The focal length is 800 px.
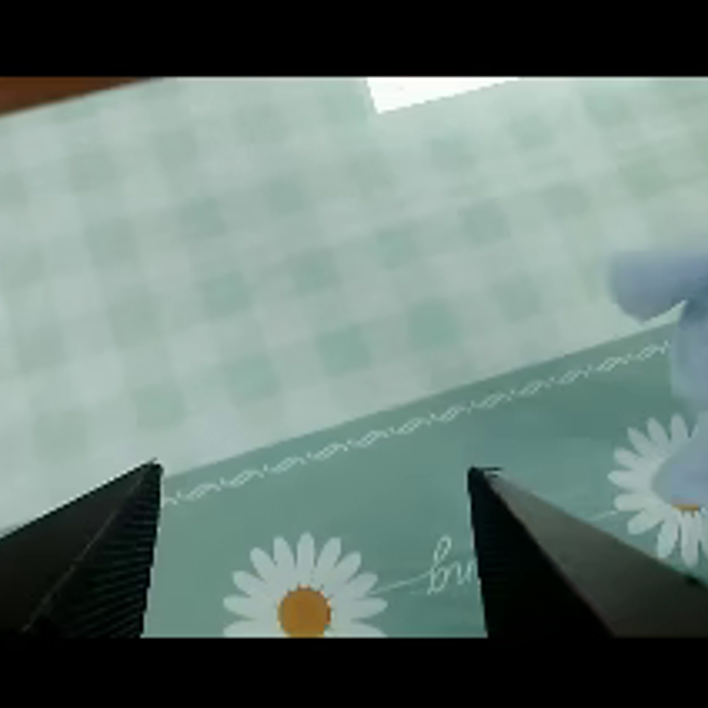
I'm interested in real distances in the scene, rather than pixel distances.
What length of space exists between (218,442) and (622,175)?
42.8cm

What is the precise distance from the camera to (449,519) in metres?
0.613

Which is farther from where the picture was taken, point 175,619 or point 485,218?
point 485,218

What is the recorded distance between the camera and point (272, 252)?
68.1cm

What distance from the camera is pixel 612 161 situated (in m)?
0.733

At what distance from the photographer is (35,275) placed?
66.0cm

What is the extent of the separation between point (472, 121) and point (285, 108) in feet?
0.560

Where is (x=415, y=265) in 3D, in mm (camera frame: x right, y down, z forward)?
(52, -75, 684)

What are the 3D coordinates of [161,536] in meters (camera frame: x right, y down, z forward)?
(-0.144, 0.136, 0.594)

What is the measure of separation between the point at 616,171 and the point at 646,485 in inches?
11.15

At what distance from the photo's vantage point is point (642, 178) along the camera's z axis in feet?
2.392

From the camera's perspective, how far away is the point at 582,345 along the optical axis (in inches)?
26.35

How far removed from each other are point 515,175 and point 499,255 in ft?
0.271

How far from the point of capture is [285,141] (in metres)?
0.719

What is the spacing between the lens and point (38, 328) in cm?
64.4

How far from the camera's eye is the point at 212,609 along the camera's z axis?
22.78 inches

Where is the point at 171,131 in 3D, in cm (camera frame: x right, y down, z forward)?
(-16.3, -19.9, 71.5)

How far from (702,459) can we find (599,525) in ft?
0.335

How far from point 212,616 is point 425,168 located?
0.418 meters
